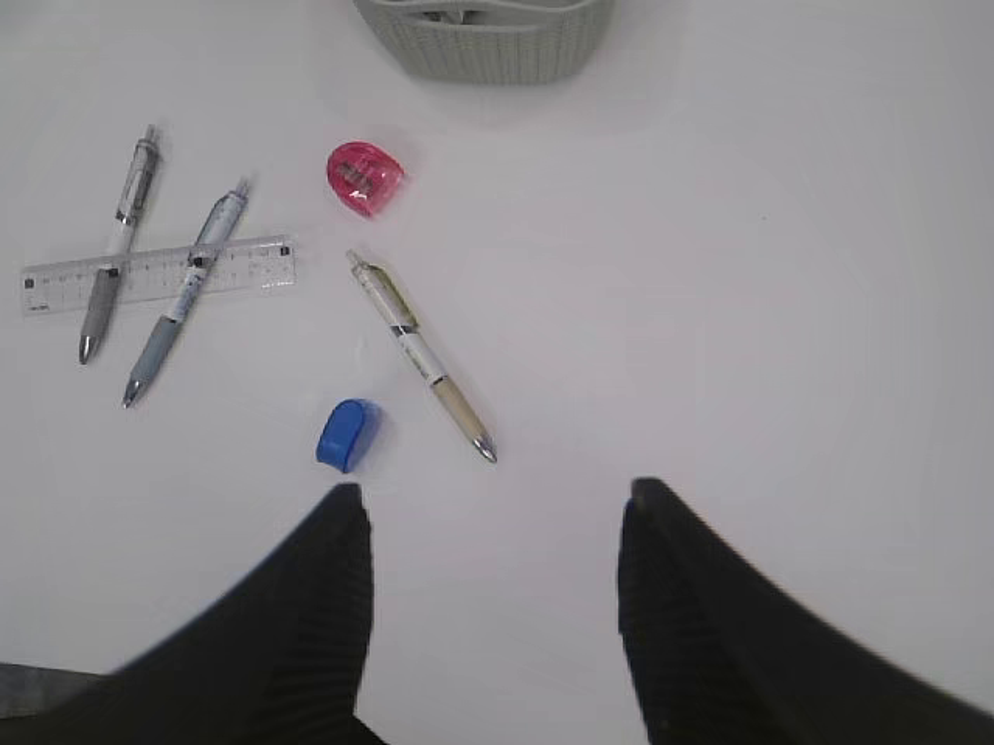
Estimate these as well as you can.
The straight-line distance between the gripper tips and the blue sharpener is 28.4 cm.
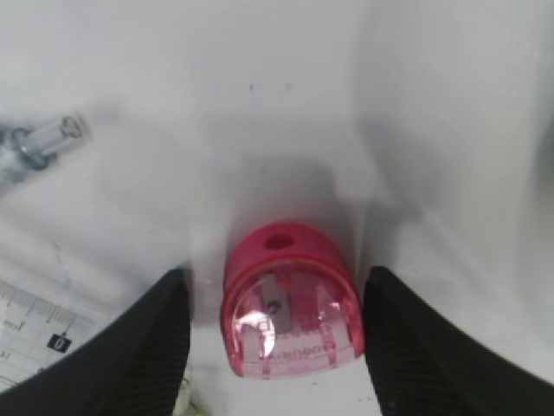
The straight-line distance between the gripper tips and the pink pencil sharpener is 2.2 cm.
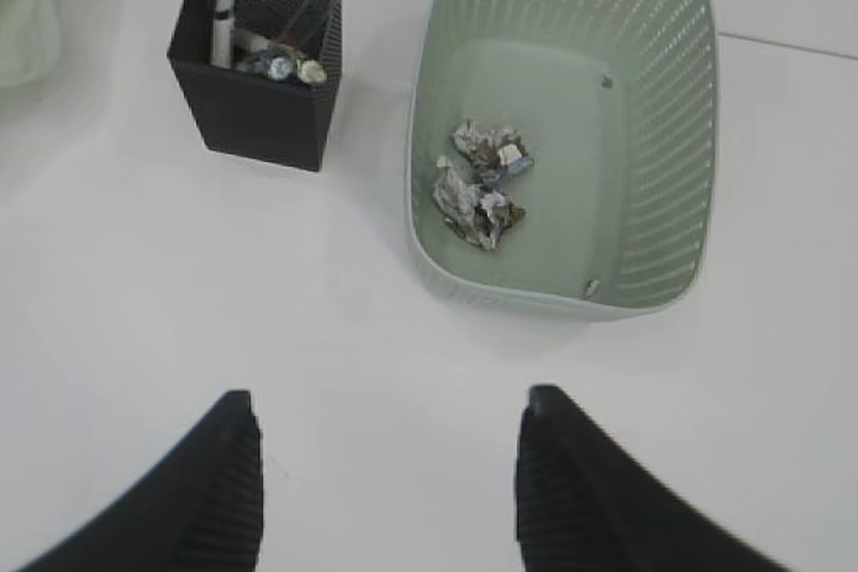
The straight-line distance between the gripper tips and the basket seen at (586, 52) is 42.7 cm.
